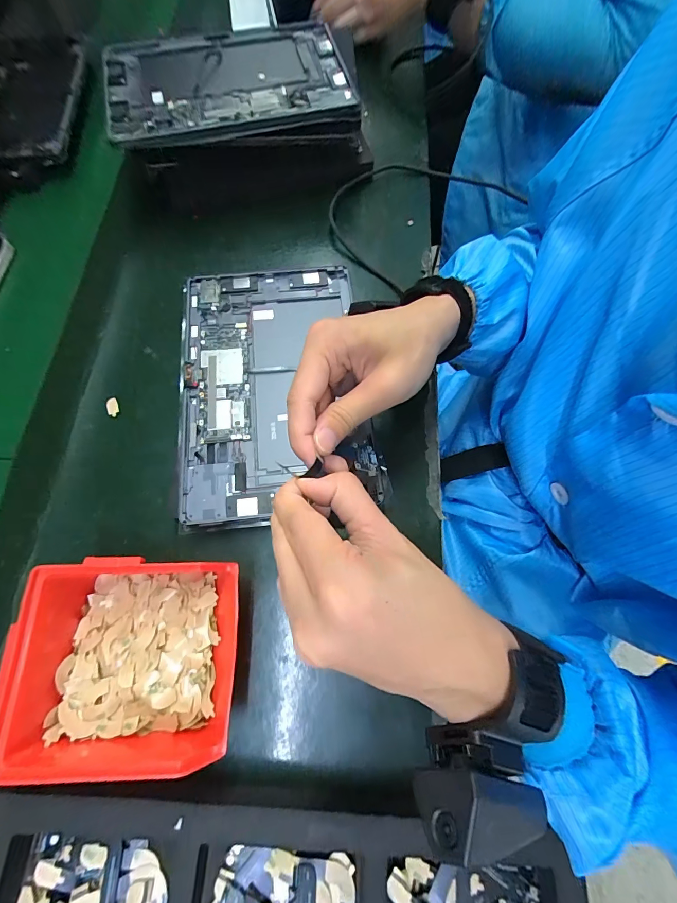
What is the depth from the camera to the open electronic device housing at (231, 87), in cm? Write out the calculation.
Opposite edges: (104, 96), (351, 77)
True span across the view: about 27.3 cm
Span in the image = sqrt((351 - 104)^2 + (96 - 77)^2) = 248 px
Focal length: about 360 px
Distance from the camera = focal length * true span / span in the image = 360 * 27.3 / 248 = 39.6 cm
